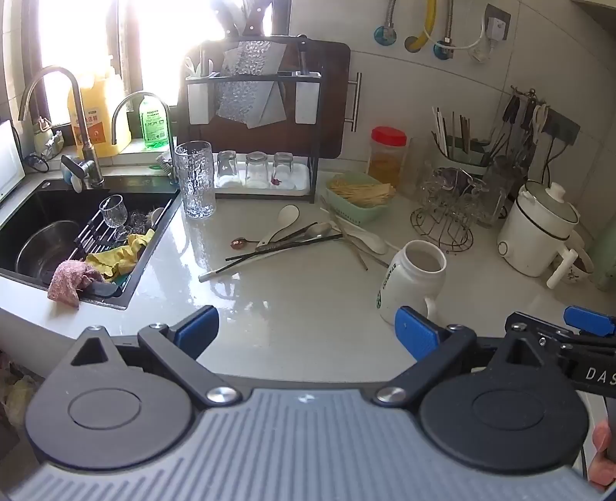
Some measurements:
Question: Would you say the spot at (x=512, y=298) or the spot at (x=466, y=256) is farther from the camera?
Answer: spot at (x=466, y=256)

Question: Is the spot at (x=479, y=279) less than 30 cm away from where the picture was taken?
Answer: No

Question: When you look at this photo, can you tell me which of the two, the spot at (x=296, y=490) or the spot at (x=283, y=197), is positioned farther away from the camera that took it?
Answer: spot at (x=283, y=197)

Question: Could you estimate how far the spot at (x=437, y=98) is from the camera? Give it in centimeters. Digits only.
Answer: 66.4

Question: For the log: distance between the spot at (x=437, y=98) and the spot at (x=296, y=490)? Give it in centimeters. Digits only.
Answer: 84.7

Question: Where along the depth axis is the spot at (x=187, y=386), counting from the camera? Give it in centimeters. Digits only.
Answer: 6.1

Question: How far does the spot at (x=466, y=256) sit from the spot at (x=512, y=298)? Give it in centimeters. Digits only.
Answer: 15.2

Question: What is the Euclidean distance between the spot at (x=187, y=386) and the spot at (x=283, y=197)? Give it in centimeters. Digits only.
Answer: 64.9

